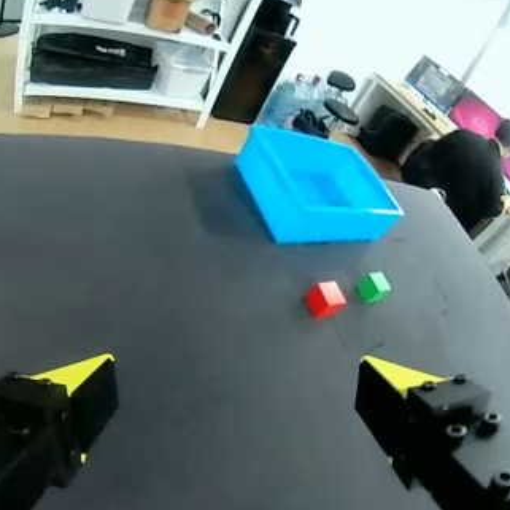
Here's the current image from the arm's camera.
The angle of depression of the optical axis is 42 deg.
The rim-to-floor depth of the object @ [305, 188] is 0.064 metres.
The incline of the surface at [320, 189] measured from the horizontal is 2 deg.
